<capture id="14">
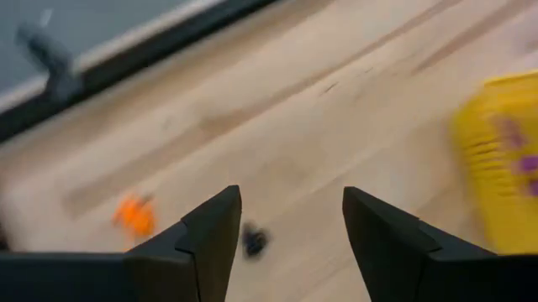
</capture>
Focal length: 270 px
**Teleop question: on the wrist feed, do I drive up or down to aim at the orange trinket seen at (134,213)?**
down

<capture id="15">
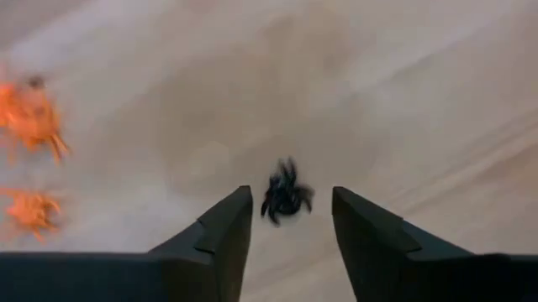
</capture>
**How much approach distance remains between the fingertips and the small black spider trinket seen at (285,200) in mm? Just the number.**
18

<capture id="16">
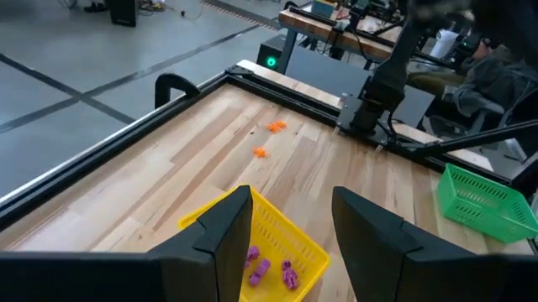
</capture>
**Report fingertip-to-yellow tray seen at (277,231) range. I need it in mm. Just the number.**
263

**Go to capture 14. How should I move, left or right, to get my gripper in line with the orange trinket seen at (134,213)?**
left

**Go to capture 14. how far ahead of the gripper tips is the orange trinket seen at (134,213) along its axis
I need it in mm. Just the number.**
106

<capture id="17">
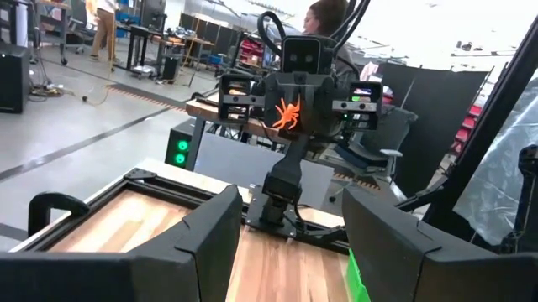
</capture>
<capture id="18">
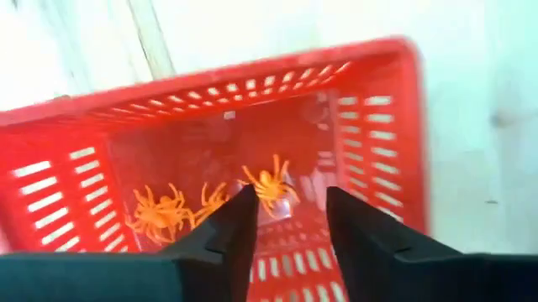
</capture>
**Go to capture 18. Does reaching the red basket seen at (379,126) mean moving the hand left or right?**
right

